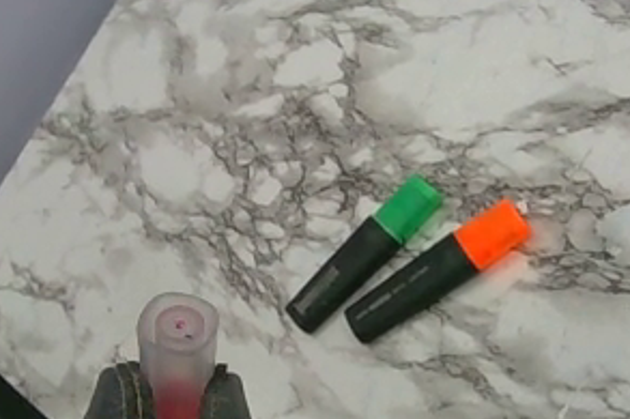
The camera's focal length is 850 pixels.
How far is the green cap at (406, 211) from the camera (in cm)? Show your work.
Physical size ≈ 3.5 cm
Opposite edges: (387, 232), (431, 185)
Apparent size = √((431 - 387)² + (232 - 185)²) = 64 px
Distance = focal length × physical size / apparent size = 850 × 3.5 / 64 = 46.5 cm
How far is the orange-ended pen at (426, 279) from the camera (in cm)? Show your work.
Physical size ≈ 10.3 cm
Opposite edges: (354, 328), (521, 215)
Apparent size = √((521 - 354)² + (328 - 215)²) = 202 px
Distance = focal length × physical size / apparent size = 850 × 10.3 / 202 = 43.3 cm
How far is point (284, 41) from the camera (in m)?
0.609
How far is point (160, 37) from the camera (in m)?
0.703
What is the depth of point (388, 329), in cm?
45.3
